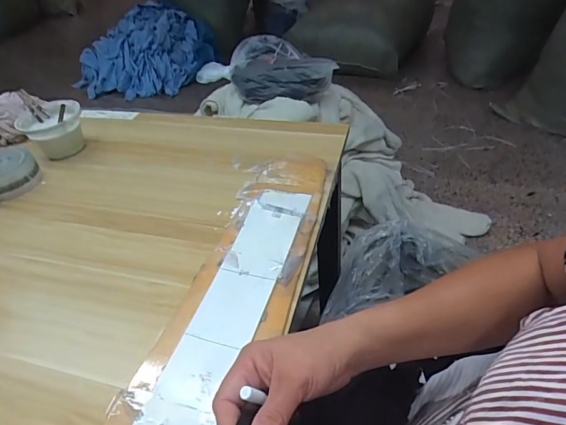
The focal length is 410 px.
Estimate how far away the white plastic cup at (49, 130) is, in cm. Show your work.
Edge pixels: (15, 128), (81, 128)
Real span ~ 12.0 cm
Span in pixels = 81 - 15 = 66 px
Distance = focal length * real span / span in pixels = 410 * 12.0 / 66 = 74.5 cm
